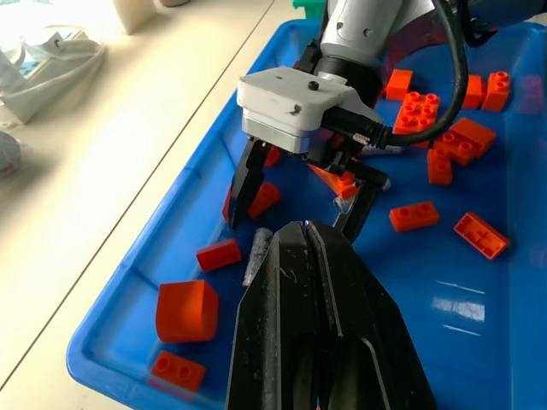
What depth does the camera see point (x=172, y=36) at (cm)? Around 48.7 cm
What depth does the camera see point (x=126, y=280) at (cm)? Around 19.1 cm
What depth does the camera see point (x=144, y=149) at (cm)? Around 34.4 cm
What depth does the camera see point (x=37, y=377) at (cm)? Around 21.7 cm
What depth does the camera see point (x=207, y=176) at (cm)? Around 24.4 cm
